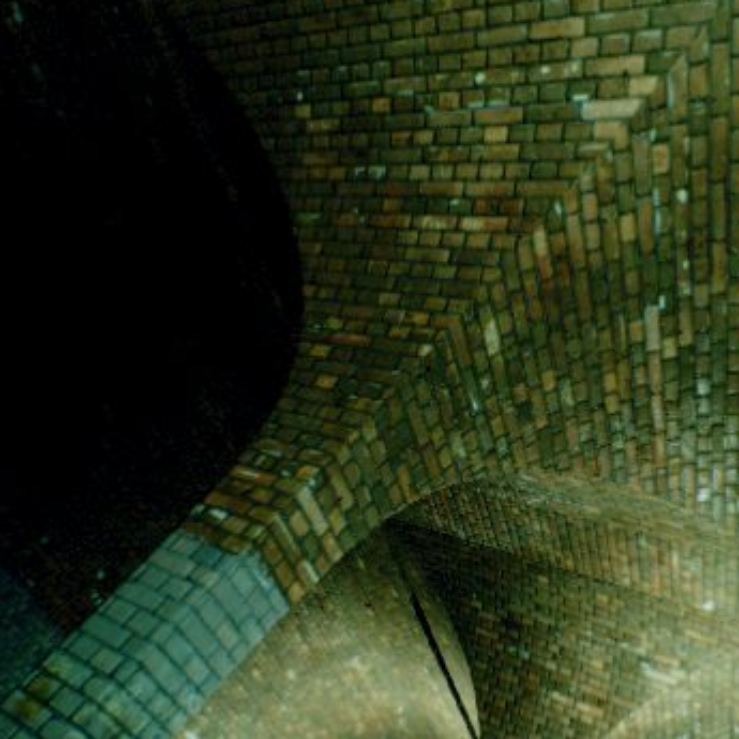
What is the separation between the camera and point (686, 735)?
20.1 ft

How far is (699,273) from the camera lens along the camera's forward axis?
139 inches

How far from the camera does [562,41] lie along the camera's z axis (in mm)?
3381

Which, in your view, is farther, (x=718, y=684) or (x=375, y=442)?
(x=718, y=684)

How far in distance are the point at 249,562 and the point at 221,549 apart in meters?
0.14

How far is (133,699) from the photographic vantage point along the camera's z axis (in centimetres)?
280

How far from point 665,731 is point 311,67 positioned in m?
6.50

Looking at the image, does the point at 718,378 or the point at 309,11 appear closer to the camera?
the point at 718,378

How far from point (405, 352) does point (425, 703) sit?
846 centimetres

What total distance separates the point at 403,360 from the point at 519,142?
1.28m

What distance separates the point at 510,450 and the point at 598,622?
307cm

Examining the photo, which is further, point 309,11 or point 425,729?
point 425,729

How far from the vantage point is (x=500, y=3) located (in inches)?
140

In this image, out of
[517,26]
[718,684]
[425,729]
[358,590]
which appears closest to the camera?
[517,26]

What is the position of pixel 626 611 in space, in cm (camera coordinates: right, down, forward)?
(238, 225, 586)

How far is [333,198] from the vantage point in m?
4.39

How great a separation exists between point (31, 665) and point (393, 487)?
6047mm

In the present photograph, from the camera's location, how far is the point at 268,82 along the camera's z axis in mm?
4720

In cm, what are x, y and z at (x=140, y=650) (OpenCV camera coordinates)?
(-88, 113, 284)

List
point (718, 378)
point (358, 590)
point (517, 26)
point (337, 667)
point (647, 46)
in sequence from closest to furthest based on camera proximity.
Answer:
point (647, 46), point (517, 26), point (718, 378), point (358, 590), point (337, 667)

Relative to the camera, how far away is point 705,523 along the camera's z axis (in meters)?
4.58

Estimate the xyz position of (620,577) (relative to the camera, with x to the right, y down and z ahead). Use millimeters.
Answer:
(2260, 1880, 5735)

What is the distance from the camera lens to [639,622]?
5799 mm
